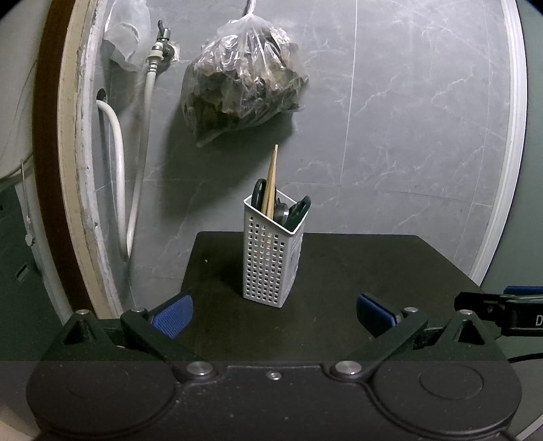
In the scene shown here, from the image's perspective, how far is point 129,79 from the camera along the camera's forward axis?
1.542 feet

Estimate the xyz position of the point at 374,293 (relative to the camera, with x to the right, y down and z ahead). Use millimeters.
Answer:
(205, 123, 468)

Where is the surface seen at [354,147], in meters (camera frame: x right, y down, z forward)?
(0.220, -0.223, 0.627)

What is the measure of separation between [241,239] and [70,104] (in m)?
0.533

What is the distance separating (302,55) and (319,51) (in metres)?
0.045

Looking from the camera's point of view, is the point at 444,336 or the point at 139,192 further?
the point at 139,192

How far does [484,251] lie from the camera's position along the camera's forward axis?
840 millimetres

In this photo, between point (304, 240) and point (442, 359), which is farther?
point (304, 240)

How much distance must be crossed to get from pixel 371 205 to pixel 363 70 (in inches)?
15.35

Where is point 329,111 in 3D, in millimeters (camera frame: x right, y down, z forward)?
(147, -303, 581)

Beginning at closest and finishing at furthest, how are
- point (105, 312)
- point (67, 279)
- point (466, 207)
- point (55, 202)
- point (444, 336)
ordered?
point (444, 336)
point (55, 202)
point (67, 279)
point (105, 312)
point (466, 207)

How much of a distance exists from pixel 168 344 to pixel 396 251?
695 millimetres

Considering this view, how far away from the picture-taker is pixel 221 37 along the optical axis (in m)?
0.365

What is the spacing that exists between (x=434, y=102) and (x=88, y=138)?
0.947 m

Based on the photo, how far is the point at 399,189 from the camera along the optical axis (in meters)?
0.695

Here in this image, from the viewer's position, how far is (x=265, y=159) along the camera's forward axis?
2.009 ft

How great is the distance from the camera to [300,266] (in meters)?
0.546

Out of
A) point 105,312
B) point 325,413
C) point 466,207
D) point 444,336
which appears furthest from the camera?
point 466,207

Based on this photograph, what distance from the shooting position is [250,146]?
59.4 cm

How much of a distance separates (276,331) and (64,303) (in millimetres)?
633

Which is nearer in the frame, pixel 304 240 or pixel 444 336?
pixel 444 336

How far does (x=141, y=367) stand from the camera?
0.173 ft

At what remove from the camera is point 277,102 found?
448mm
